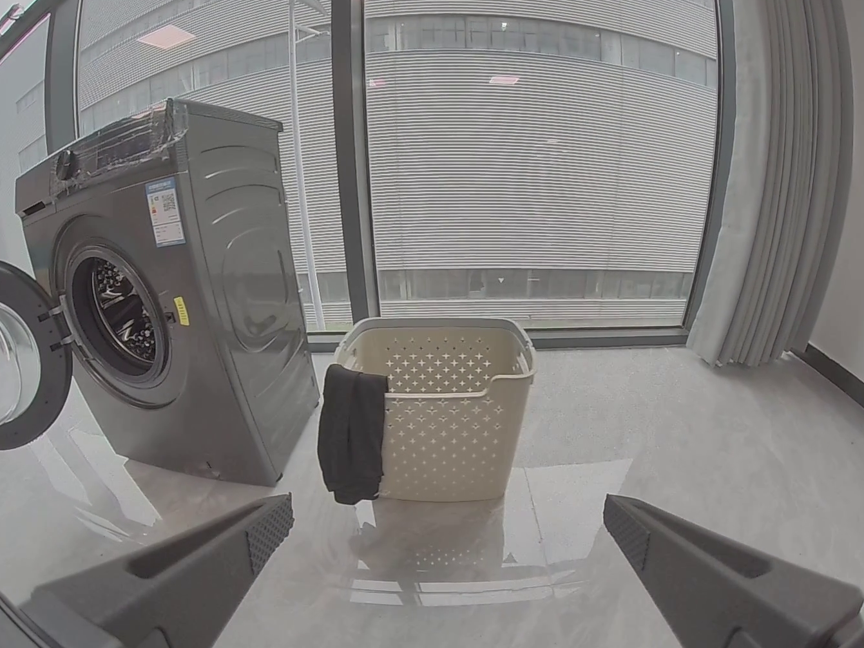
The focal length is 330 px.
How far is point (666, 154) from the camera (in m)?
1.09
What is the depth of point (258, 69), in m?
0.92
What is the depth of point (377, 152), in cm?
111.5
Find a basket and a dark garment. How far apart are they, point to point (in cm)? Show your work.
Basket: at (458, 377), depth ≈ 83.1 cm
Dark garment: at (350, 422), depth ≈ 55.5 cm
Offset across the image ≈ 20.4 cm
Depth offset = 83.1 - 55.5 = 27.6 cm
Total distance = √(offset across the image² + depth offset²) = √(20.4² + 27.6²) = 34.3 cm
